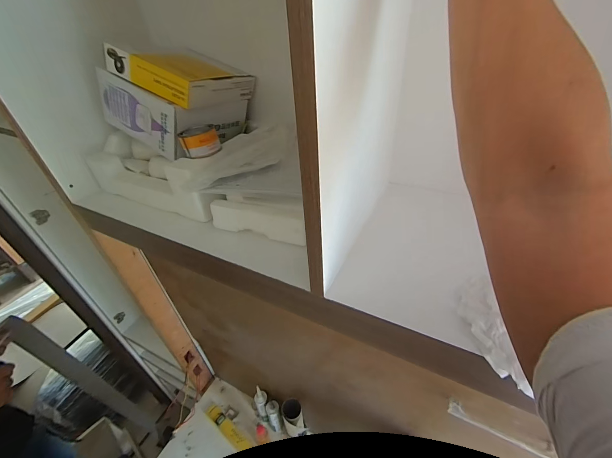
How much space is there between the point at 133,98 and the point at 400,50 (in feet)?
1.694

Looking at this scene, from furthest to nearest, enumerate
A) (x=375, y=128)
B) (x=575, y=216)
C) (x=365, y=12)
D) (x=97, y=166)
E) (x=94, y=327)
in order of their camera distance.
1. (x=94, y=327)
2. (x=97, y=166)
3. (x=375, y=128)
4. (x=365, y=12)
5. (x=575, y=216)

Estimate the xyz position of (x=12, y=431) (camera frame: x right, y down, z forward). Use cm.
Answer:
(-78.9, 54.7, 76.1)

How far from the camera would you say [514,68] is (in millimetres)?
206

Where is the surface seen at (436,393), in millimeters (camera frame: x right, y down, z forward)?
(271, 344, 591)

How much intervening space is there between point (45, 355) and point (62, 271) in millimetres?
379

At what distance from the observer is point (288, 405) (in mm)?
973

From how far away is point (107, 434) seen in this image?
1490 millimetres

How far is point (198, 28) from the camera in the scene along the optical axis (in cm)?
81.8

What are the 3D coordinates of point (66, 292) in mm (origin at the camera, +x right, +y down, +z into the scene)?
(-1051, 279, 1240)

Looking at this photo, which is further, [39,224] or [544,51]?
[39,224]

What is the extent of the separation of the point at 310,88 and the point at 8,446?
1.185 metres

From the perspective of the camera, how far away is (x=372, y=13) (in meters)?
0.321

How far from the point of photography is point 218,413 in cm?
122.7

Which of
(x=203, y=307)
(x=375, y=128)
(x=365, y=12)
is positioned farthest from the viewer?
(x=203, y=307)

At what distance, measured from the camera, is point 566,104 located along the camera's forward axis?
0.619 feet

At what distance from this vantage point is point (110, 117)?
62.5cm

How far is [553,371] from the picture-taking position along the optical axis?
0.171 meters

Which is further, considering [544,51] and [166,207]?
[166,207]

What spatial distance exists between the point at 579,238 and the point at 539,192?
38 millimetres

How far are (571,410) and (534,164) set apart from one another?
0.154 m

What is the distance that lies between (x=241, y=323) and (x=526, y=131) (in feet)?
2.789
